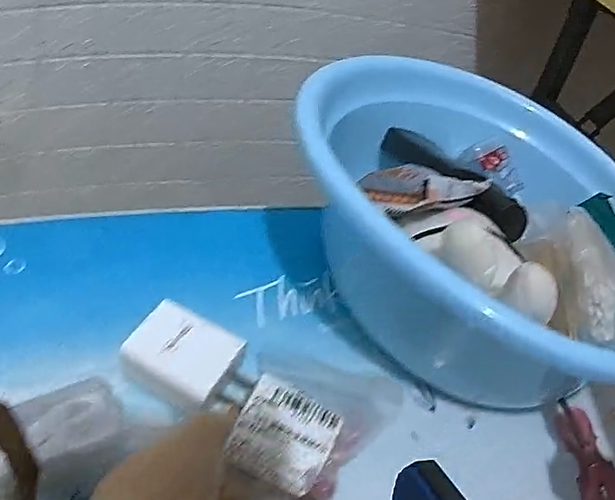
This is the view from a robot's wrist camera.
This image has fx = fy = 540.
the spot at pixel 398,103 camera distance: 0.355 m
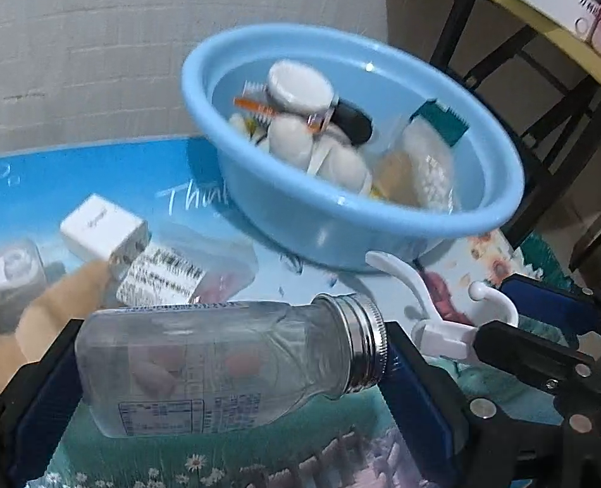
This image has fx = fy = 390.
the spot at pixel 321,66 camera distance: 0.344 m
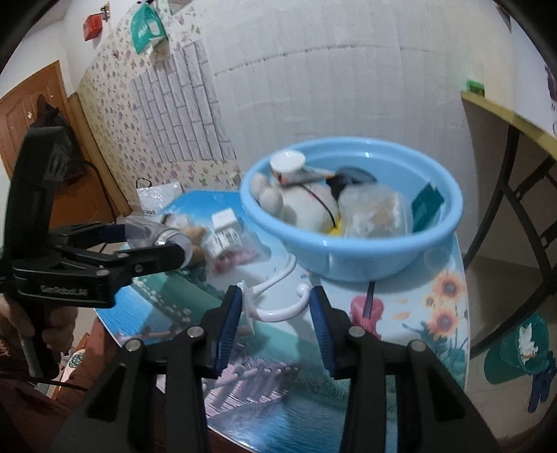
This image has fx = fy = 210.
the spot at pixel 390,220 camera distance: 0.182 m
